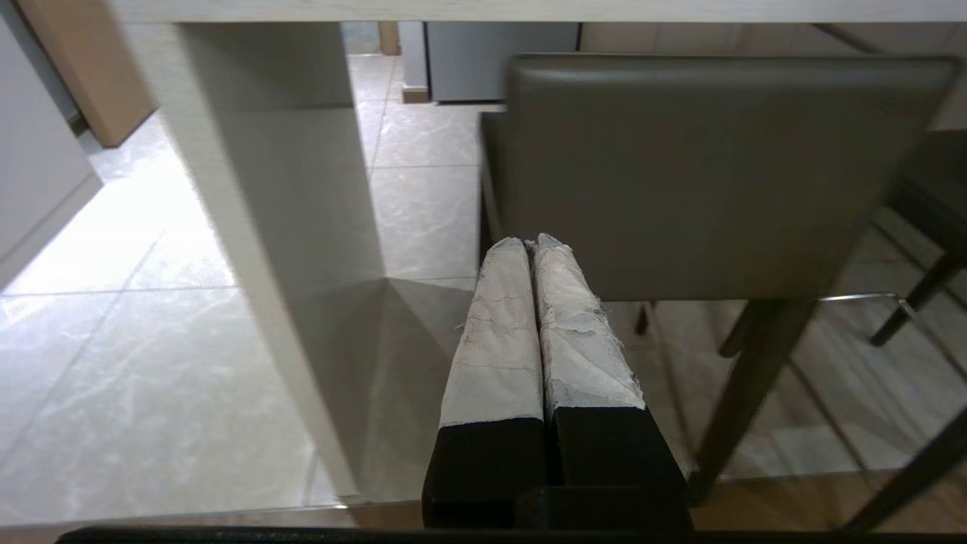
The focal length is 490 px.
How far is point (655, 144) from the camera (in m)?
0.418
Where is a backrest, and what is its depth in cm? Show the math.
Position in the image: (699, 167)
Edge pixels: (495, 176), (890, 178)
Size in pixels = sqrt((890 - 495)^2 + (178 - 176)^2) = 395 px
Physical size: about 37.1 cm
Distance from the camera = focal length * physical size / size in pixels = 490 * 37.1 / 395 = 46.0 cm
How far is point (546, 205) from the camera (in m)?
0.452
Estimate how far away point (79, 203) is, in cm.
155.7
